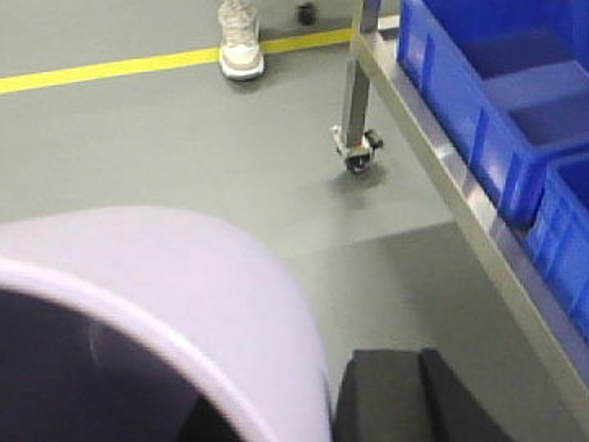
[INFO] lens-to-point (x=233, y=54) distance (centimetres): 199
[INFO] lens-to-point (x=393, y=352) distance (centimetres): 11
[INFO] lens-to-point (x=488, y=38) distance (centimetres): 148
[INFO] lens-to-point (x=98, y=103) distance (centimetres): 194
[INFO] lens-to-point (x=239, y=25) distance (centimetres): 201
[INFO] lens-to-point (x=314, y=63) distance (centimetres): 209
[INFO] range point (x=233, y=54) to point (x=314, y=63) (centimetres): 23
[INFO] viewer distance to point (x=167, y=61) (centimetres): 208
